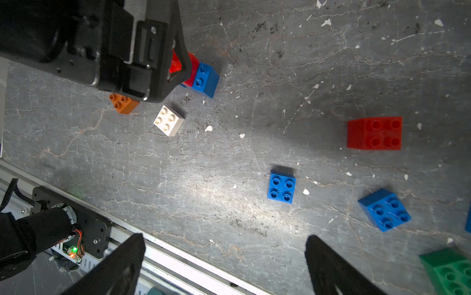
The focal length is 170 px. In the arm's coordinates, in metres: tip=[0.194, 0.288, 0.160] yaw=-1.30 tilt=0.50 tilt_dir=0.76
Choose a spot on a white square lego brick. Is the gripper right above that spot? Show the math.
White square lego brick: at (169, 121)
Spot straight below the gripper: (253, 182)
Offset right in the picture ≈ -0.121 m
Offset up in the picture ≈ 0.082 m
Picture right, in the arm's axes = (cos(yaw), sin(yaw)) = (cos(-1.30), sin(-1.30)) = (0.267, -0.964)
Picture up, in the arm's axes = (-sin(yaw), cos(yaw)) = (0.964, 0.267)
Move = offset right · picture right + offset up · picture up = -0.121 · (0.267, -0.964) + 0.082 · (0.964, 0.267) = (0.047, 0.139) m
New position = tip + move = (0.194, 0.288) + (0.047, 0.139) = (0.241, 0.427) m
Distance to move = √(0.047² + 0.139²) = 0.147 m
Lined up (within 0.02 m)? 0.147 ≥ 0.02, so no
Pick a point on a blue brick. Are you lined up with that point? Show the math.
Blue brick: at (383, 208)
Spot straight below the gripper: (253, 182)
Offset right in the picture ≈ 0.148 m
Offset up in the picture ≈ -0.013 m
Picture right, in the arm's axes = (cos(yaw), sin(yaw)) = (cos(-1.30), sin(-1.30)) = (0.267, -0.964)
Picture up, in the arm's axes = (-sin(yaw), cos(yaw)) = (0.964, 0.267)
Move = offset right · picture right + offset up · picture up = 0.148 · (0.267, -0.964) + (-0.013) · (0.964, 0.267) = (0.027, -0.146) m
New position = tip + move = (0.194, 0.288) + (0.027, -0.146) = (0.221, 0.142) m
Distance to move = √(0.027² + (-0.146)²) = 0.148 m
Lined up (within 0.02 m)? 0.148 ≥ 0.02, so no
